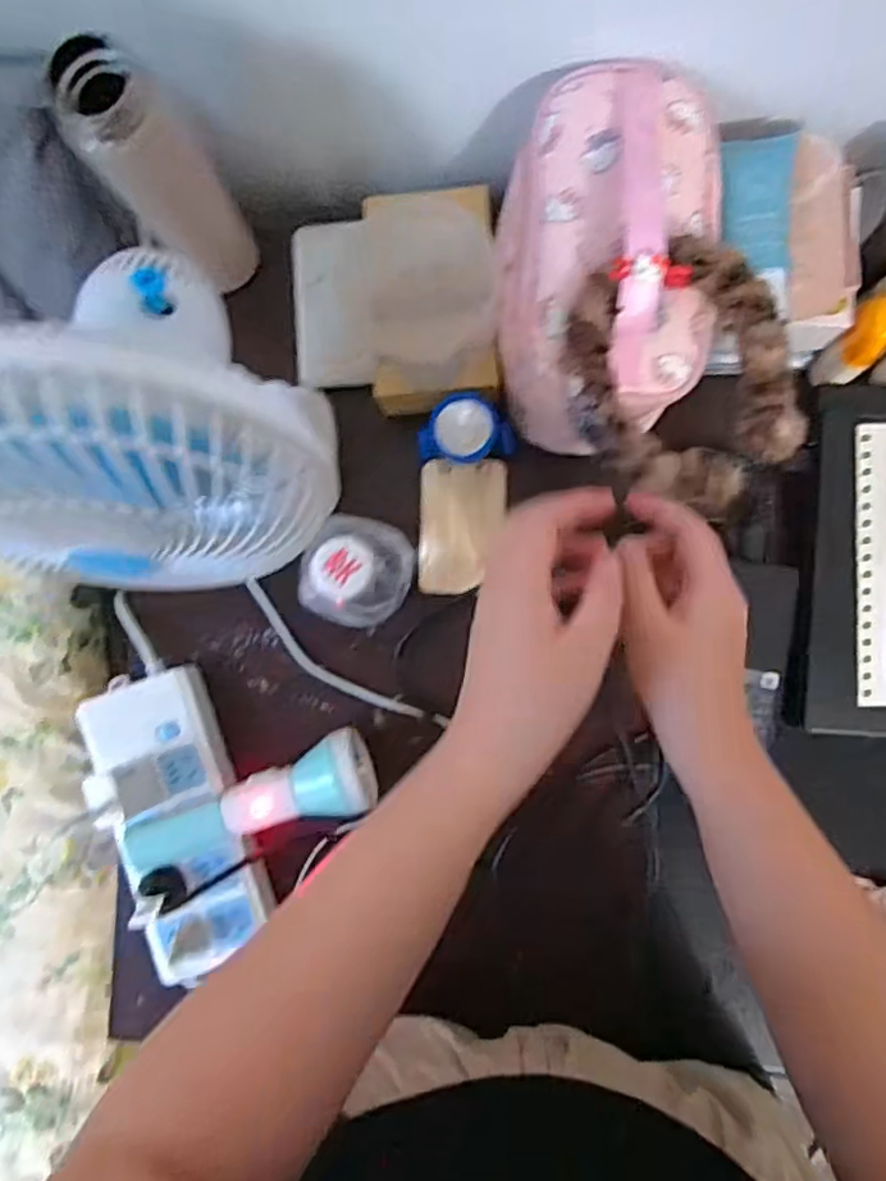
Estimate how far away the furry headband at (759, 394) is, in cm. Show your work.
Opposite edges: (708, 240), (708, 520)
True size ≈ 18.0 cm
Apparent size = 520 - 240 = 280 px
Focal length ≈ 740 px
Distance = focal length · true size / apparent size = 740 · 18.0 / 280 = 47.6 cm
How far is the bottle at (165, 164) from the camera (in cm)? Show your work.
Opposite edges: (58, 46), (251, 281)
True size ≈ 20.9 cm
Apparent size = √((251 - 58)² + (281 - 46)²) = 304 px
Distance = focal length · true size / apparent size = 740 · 20.9 / 304 = 50.9 cm
